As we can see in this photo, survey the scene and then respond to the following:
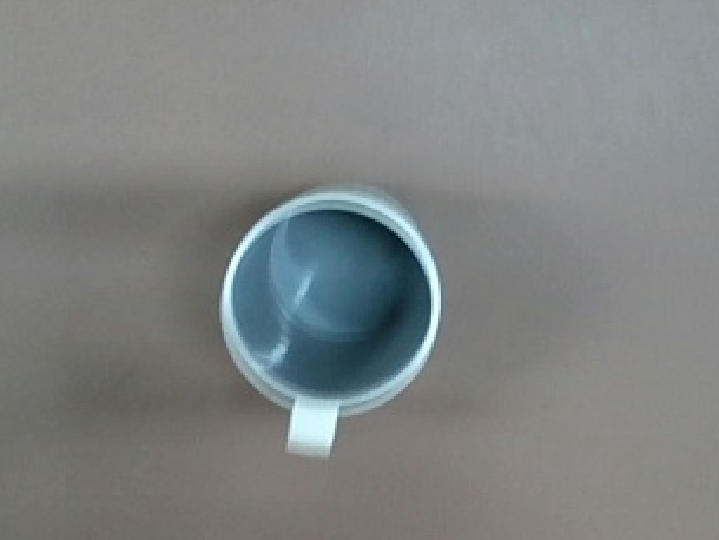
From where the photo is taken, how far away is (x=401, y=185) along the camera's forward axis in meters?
0.422

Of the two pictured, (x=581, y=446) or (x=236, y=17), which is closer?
(x=236, y=17)

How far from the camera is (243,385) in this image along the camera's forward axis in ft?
1.452

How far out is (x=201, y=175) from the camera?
42.5 cm

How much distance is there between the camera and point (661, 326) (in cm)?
42.7

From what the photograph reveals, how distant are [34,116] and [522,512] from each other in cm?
30.0

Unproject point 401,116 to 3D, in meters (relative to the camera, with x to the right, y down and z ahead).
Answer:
(0.019, -0.069, 0.416)

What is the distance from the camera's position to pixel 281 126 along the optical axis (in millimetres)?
419

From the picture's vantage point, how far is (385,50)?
41.1 cm

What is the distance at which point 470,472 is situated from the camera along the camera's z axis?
0.445 meters

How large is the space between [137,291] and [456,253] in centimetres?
15.2

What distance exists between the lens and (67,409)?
1.473 feet

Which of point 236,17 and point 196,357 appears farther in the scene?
point 196,357

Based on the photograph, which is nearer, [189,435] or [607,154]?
[607,154]

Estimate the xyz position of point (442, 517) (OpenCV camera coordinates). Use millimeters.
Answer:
(41, 123, 450)

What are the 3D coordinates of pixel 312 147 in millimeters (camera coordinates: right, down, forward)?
(-21, -56, 420)

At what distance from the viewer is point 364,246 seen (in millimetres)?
411

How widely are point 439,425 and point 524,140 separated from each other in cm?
14.2

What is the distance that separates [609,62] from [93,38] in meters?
0.232

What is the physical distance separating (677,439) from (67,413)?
0.979 feet

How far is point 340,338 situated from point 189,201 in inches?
3.74
